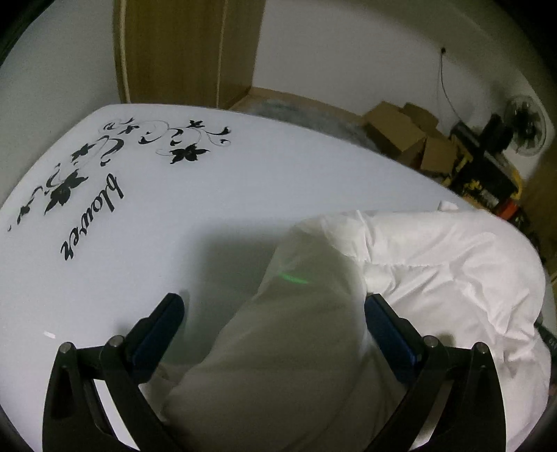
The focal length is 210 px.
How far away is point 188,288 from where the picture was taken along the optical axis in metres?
0.123

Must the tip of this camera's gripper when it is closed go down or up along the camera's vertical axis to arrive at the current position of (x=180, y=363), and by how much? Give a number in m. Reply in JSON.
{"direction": "down", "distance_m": 0.039}

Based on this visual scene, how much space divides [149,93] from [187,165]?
1.653 ft

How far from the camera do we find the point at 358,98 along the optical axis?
1159 mm

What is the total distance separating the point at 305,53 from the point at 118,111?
1323 millimetres

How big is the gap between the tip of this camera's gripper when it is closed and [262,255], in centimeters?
2.6

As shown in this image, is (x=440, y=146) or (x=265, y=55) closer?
(x=440, y=146)

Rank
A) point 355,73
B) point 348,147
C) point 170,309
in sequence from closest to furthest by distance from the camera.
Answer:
point 170,309 → point 348,147 → point 355,73

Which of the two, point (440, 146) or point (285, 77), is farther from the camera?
point (285, 77)

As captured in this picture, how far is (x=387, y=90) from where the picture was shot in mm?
1045

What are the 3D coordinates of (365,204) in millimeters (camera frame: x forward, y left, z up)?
(192, -86, 28)

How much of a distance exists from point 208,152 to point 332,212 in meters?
0.137

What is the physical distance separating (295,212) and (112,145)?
239mm

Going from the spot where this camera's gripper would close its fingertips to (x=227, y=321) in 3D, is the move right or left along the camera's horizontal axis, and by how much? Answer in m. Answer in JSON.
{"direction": "left", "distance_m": 0.028}

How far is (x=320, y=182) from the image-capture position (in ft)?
0.652

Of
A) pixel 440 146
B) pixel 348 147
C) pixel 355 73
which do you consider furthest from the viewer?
pixel 355 73

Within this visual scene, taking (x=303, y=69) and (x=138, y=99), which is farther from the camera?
(x=303, y=69)

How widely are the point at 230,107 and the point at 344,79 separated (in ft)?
2.535

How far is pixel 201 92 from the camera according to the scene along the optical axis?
2.322 feet

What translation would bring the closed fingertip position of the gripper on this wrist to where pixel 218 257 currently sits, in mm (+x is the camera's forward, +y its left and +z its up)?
(8, 38, 19)

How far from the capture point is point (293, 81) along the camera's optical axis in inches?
46.89

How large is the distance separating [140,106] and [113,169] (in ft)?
0.536

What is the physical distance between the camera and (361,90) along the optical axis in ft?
3.644

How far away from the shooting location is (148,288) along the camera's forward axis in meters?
0.116

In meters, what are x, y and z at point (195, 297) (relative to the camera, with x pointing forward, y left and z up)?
(0.120, 0.049, -0.040)

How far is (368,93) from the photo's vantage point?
1.109 meters

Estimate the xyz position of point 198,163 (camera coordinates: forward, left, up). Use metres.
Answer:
(0.188, 0.074, 0.067)
